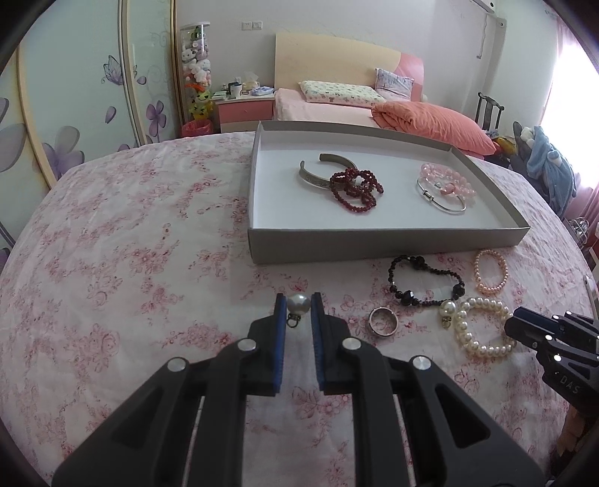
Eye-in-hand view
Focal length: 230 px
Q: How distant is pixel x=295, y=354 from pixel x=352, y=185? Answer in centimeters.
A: About 16.1 cm.
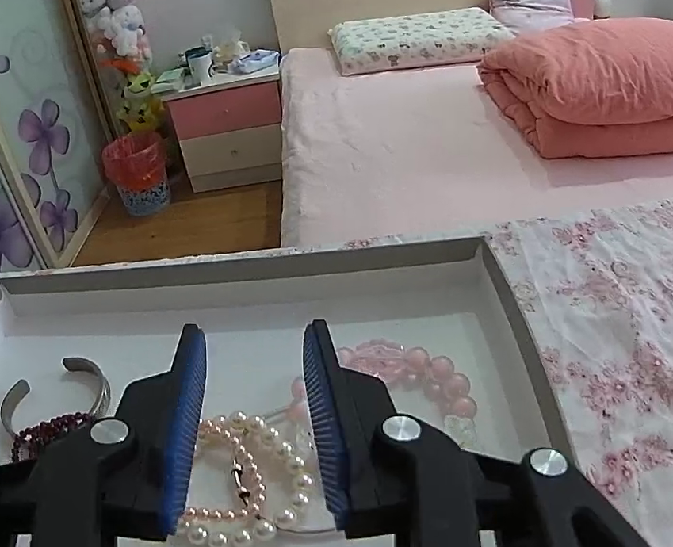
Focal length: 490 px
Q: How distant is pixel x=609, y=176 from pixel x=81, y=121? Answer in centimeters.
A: About 194.2 cm.
